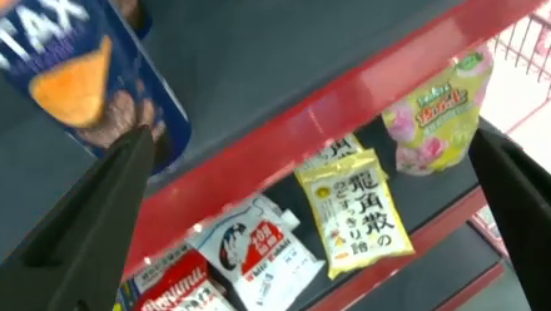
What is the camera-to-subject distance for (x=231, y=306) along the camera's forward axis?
2.032 ft

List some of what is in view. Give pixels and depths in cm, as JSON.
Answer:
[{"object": "blue chip can", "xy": [72, 53], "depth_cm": 19.8}]

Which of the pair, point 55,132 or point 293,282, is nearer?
point 55,132

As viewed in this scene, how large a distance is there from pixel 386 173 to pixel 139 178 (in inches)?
24.57

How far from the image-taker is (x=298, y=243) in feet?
2.104

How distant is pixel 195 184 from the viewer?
278 mm

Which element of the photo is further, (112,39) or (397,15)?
(397,15)

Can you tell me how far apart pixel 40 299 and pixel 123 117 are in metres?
0.173

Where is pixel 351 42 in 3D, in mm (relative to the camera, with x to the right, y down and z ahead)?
(55, -81, 297)

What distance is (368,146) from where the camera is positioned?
0.728m

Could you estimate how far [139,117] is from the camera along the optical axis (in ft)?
0.780

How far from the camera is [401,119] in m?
0.591

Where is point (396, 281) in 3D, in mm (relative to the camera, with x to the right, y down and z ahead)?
(288, 301, 972)

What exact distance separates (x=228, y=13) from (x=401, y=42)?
0.152 meters

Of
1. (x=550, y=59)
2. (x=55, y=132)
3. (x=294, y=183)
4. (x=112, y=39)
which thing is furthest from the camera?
(x=294, y=183)

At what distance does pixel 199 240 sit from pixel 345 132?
16.58 inches

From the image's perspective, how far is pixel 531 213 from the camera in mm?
95

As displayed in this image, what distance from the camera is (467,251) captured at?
96.8cm
